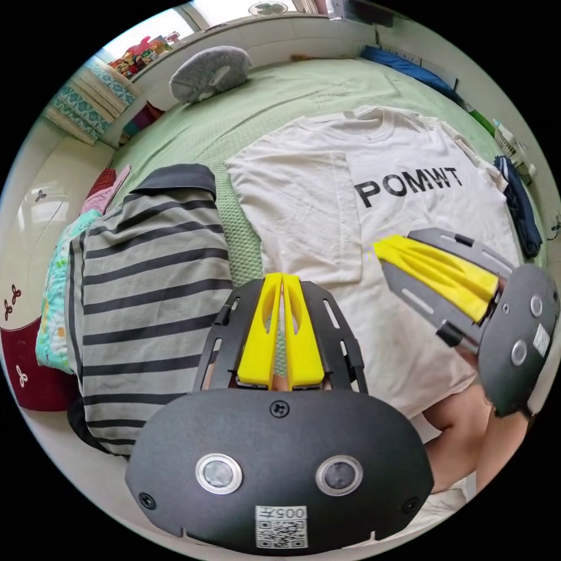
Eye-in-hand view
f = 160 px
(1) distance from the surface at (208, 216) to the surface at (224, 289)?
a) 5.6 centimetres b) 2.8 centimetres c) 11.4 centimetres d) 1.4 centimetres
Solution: c) 11.4 centimetres
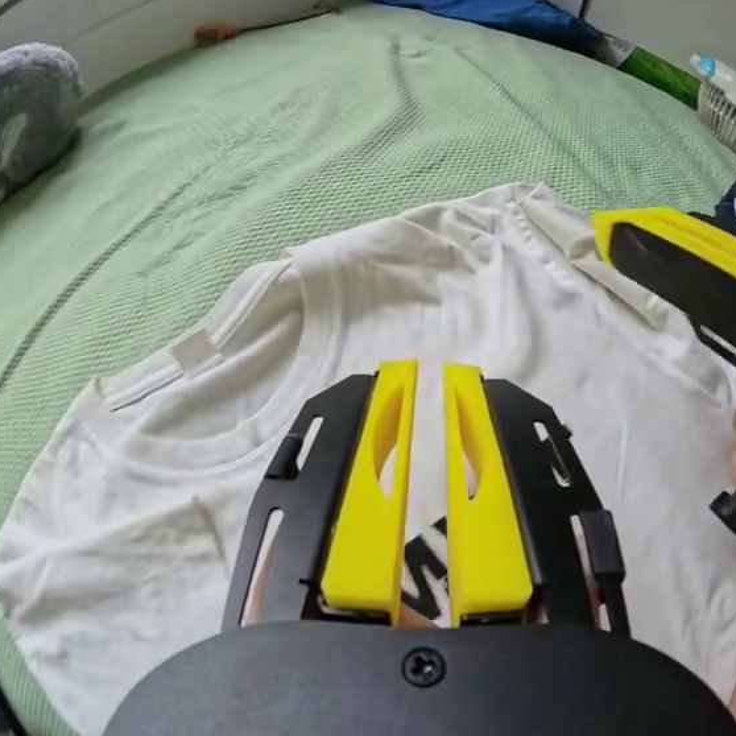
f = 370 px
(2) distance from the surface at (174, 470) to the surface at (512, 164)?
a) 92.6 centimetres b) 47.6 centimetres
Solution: b) 47.6 centimetres
